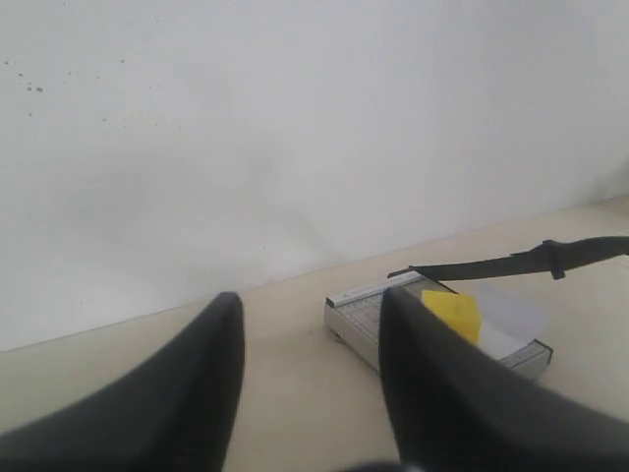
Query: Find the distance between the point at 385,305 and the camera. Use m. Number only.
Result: 0.115
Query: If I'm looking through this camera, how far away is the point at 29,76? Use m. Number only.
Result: 0.511
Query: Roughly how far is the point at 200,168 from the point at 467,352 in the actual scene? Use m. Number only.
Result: 0.589
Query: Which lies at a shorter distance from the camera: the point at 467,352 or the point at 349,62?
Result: point at 467,352
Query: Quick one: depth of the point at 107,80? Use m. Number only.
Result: 0.550
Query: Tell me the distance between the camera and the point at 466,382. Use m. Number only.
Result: 0.075
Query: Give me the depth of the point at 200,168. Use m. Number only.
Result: 0.643
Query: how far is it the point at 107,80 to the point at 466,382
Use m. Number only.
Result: 0.569
